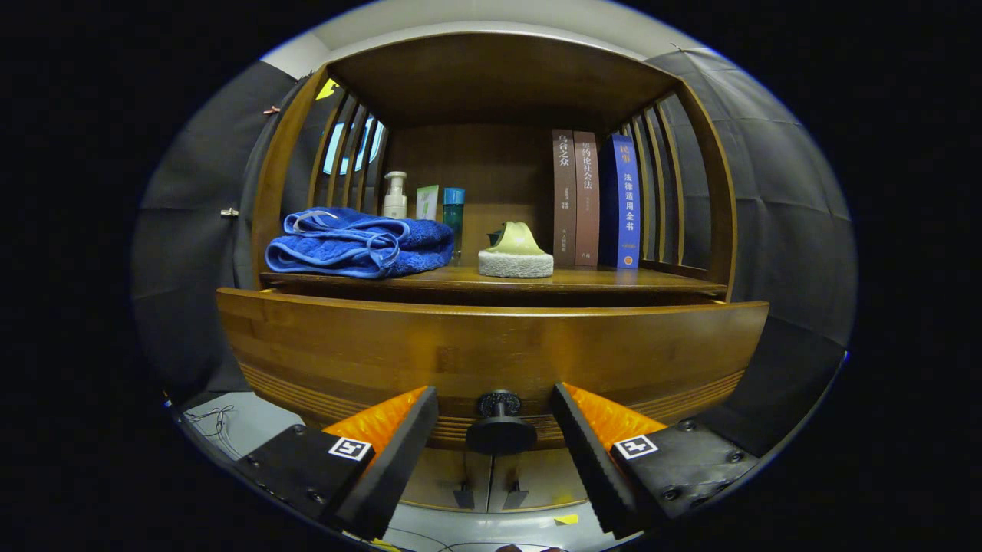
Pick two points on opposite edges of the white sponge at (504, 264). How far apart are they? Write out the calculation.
Actual size ≈ 6.7 cm
Endpoints: (479, 263), (552, 266)
Size in pixels = √((552 − 479)² + (266 − 263)²) = 73 px
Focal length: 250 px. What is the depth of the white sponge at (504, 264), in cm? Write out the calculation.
Distance = focal length × actual size / size in pixels = 250 × 6.7 / 73 = 22.9 cm
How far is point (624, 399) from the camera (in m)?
0.145
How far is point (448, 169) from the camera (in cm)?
49.0
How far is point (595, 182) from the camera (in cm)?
35.0
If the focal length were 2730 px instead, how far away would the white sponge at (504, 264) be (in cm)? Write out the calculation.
Distance = focal length × actual size / size in pixels = 2730 × 6.7 / 73 = 250.6 cm
